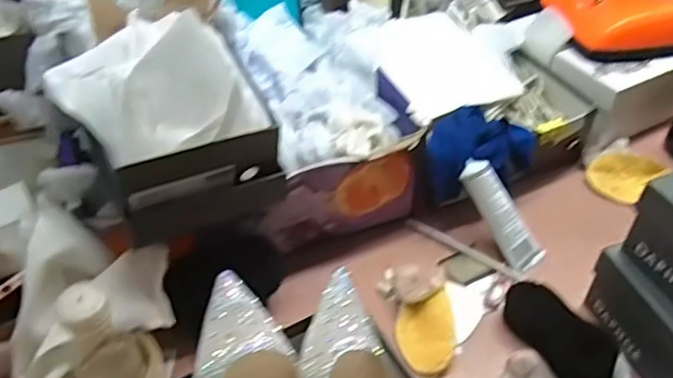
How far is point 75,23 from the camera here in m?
0.601

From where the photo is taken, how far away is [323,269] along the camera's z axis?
72.8 centimetres

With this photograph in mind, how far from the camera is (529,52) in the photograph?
897 millimetres

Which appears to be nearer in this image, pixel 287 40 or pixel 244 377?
pixel 244 377

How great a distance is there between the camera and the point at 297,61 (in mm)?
799

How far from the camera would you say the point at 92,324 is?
486 millimetres

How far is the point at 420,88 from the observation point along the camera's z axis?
85.8cm

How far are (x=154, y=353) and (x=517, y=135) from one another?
1.614 feet

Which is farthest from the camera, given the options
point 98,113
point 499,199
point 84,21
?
point 499,199

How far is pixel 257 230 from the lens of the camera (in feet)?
2.248

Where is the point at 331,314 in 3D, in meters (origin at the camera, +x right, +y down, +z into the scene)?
(-0.004, 0.093, 0.448)

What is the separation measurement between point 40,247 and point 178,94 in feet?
0.636

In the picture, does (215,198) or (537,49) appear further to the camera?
(537,49)

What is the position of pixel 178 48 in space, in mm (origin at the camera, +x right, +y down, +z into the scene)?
(-119, -106, 453)

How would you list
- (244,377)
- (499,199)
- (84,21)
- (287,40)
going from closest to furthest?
(244,377), (84,21), (499,199), (287,40)

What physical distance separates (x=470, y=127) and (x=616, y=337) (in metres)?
0.290

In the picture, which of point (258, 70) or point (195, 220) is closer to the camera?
point (195, 220)

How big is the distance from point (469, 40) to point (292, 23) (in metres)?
0.276

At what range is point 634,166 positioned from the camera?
2.664 feet

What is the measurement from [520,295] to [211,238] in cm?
35.2

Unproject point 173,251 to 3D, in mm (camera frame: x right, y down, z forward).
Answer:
(-176, 67, 653)

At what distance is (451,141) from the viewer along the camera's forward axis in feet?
2.445

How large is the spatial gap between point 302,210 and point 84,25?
0.983ft
